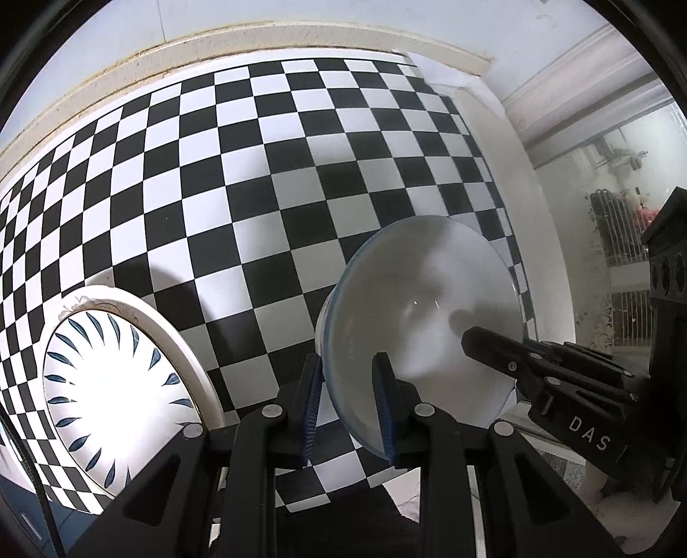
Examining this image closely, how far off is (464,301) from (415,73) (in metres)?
0.378

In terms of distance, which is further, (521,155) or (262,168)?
(521,155)

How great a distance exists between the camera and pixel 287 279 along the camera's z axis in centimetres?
22.7

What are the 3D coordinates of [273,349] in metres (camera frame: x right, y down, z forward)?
(-0.062, 0.049, 0.218)

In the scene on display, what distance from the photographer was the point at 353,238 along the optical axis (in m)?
0.246

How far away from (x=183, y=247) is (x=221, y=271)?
46mm

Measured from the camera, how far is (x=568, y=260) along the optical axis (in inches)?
16.38

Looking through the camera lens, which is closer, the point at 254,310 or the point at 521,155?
the point at 254,310

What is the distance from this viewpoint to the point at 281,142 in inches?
9.28

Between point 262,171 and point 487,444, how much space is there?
0.869 ft

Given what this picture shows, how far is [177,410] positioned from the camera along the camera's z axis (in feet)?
0.534

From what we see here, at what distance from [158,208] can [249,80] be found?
0.629 ft

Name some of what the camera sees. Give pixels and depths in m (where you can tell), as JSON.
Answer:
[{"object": "cream-rimmed plate", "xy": [118, 393]}, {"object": "checkered cloth", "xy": [258, 172], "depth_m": 0.228}, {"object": "cream ledge", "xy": [129, 73]}, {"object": "white bowl", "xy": [430, 309], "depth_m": 0.167}]

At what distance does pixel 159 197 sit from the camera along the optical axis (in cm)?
19.9

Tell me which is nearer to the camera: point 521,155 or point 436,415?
point 436,415

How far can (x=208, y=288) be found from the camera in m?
0.208

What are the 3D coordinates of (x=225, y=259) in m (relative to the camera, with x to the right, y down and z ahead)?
(-0.106, -0.028, 0.214)

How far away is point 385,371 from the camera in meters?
0.101
